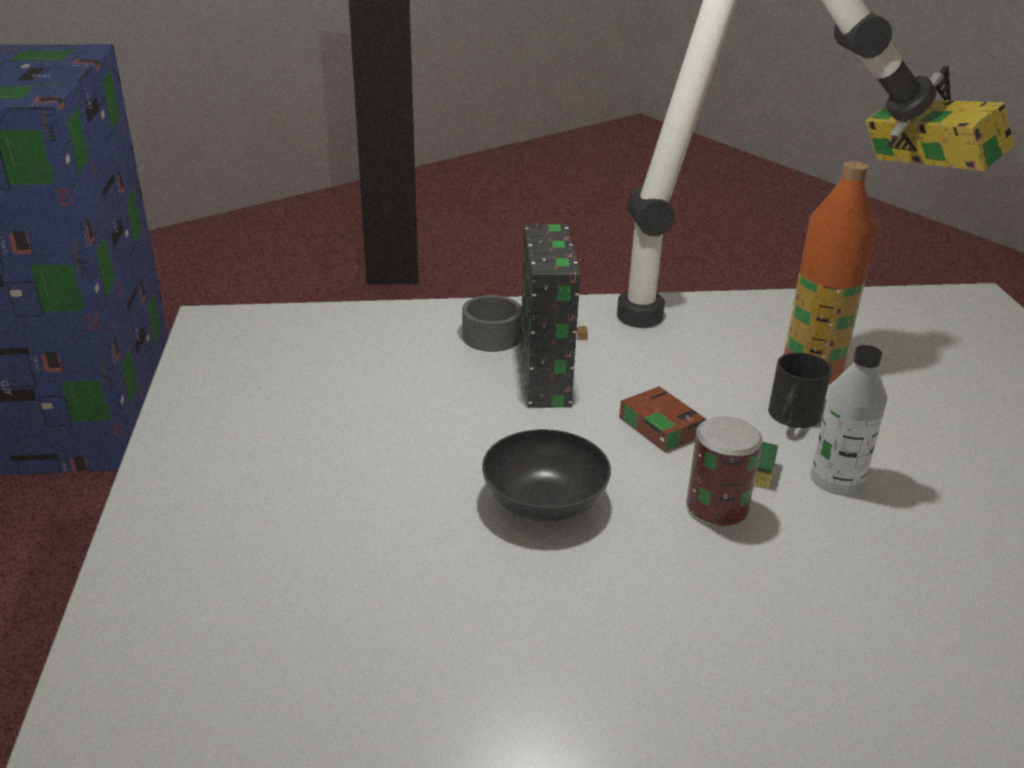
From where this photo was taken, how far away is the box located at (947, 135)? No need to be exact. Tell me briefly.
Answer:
About 143 centimetres from the camera.
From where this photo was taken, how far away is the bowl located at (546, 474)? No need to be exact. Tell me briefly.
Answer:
About 122 centimetres from the camera.
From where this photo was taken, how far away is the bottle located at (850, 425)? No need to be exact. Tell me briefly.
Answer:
About 115 centimetres from the camera.
